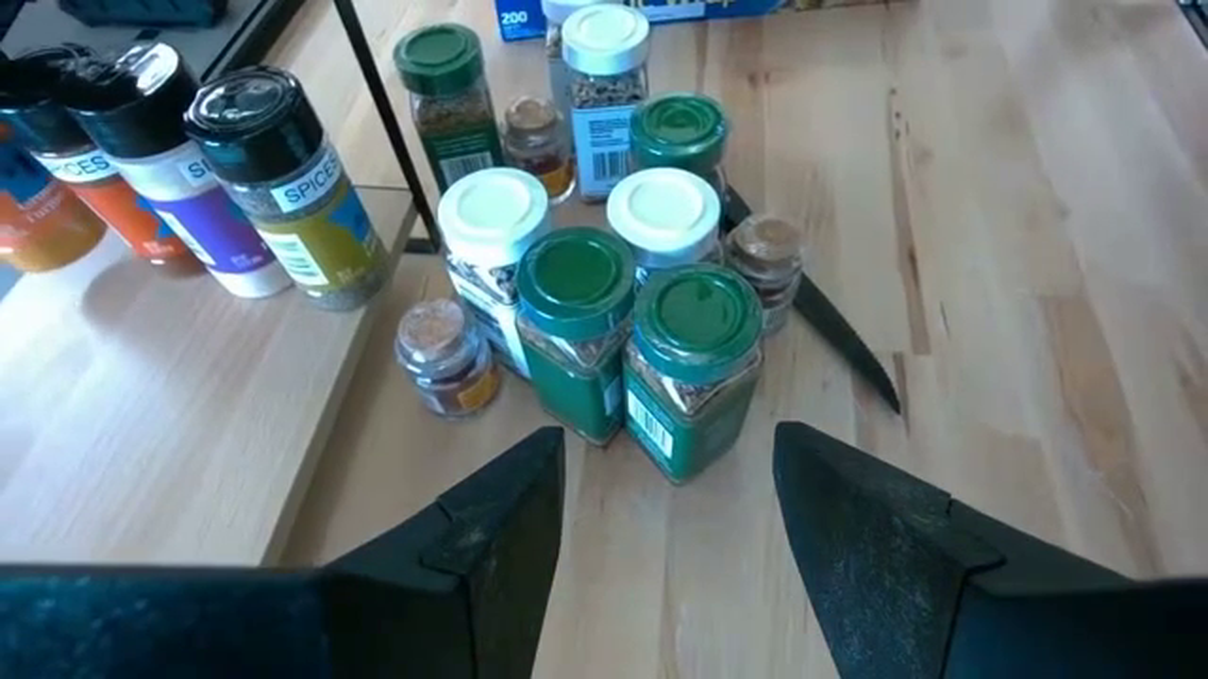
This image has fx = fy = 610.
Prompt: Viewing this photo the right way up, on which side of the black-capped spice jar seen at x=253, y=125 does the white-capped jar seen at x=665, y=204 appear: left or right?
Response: right

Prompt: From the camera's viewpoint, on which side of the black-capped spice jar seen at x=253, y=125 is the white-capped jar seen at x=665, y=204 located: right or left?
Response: right

